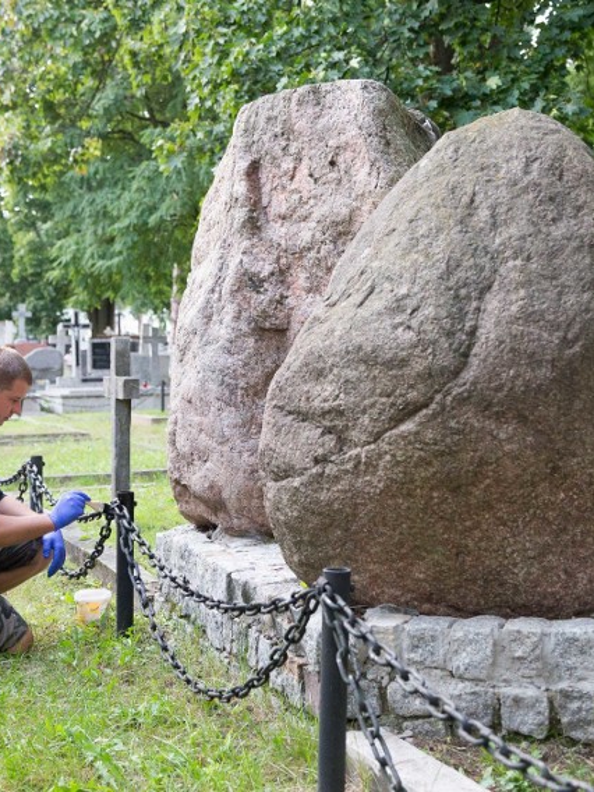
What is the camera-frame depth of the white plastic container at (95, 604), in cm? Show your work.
Opposite edges: (73, 598), (112, 598)
Real span across the view ~ 22.4 cm
Span in pixels = 112 - 73 = 39 px
Focal length ~ 1040 px
Depth = focal length * real span / span in pixels = 1040 * 22.4 / 39 = 597.3 cm
